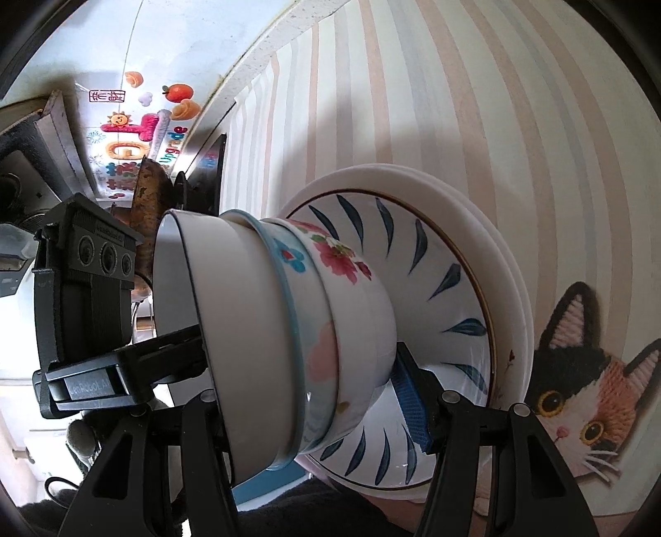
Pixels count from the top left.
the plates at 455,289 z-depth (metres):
0.106
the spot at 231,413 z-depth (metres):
0.065
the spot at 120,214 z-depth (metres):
0.584
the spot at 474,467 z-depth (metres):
0.047
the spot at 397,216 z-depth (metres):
0.122
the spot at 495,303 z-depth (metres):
0.083
